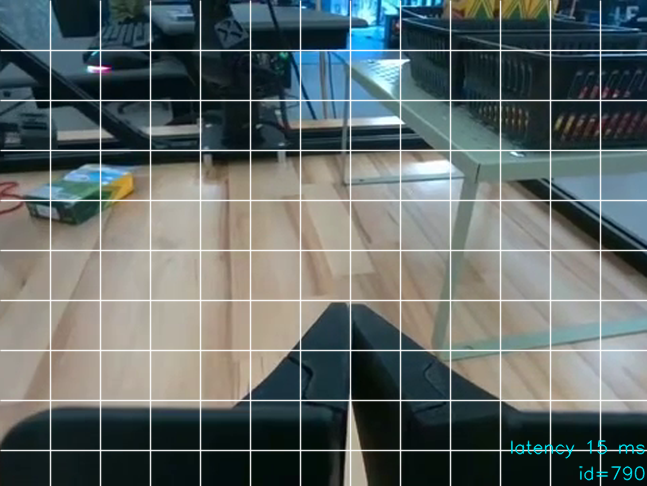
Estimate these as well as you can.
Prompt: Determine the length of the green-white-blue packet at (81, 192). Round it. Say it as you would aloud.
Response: five inches

